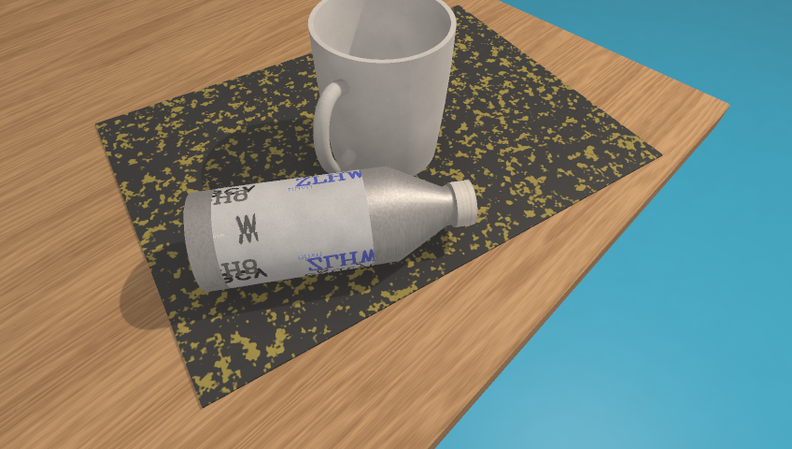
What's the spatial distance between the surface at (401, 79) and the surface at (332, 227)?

10.0 centimeters.

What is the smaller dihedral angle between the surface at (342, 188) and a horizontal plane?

0°.

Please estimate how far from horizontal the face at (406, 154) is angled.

86°.

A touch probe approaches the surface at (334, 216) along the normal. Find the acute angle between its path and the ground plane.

57°.

